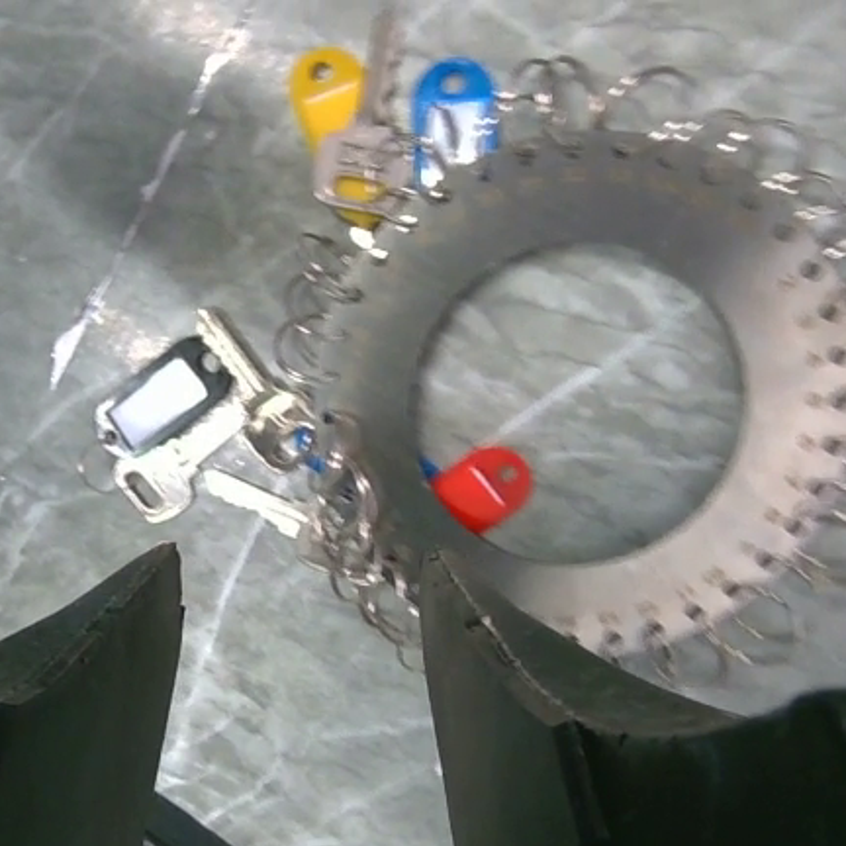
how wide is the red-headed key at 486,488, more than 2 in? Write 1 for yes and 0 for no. 0
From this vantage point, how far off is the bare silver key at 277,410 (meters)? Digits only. 0.231
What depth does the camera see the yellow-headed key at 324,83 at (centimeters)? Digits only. 21.0
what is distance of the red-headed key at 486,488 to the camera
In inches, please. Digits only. 8.6
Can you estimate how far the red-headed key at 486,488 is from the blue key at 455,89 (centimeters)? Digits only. 10.8
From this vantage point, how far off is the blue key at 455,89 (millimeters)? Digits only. 204
